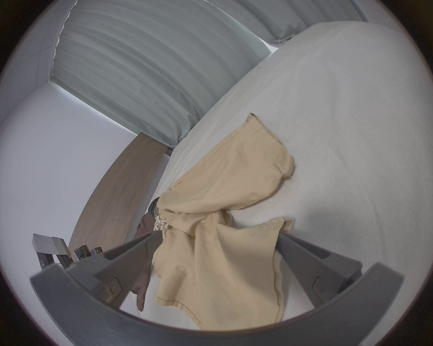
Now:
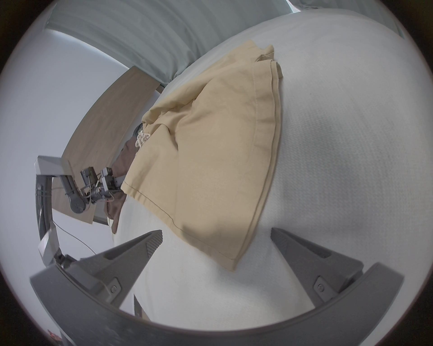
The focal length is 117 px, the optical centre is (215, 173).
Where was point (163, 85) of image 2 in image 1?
[170, 148]
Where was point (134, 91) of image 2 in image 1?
[145, 157]
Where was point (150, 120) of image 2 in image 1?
[166, 209]
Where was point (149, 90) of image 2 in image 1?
[159, 155]
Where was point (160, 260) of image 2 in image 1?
out of view
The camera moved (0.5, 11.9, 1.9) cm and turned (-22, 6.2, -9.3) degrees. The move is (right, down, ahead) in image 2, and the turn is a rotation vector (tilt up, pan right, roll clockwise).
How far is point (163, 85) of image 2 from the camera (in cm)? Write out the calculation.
Same point in image 1: (170, 148)
Lens distortion: too large to triangulate
Estimated depth ≈ 107.3 cm
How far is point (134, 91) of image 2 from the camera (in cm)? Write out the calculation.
Same point in image 1: (145, 157)
Lens distortion: too large to triangulate
Estimated depth ≈ 85.2 cm
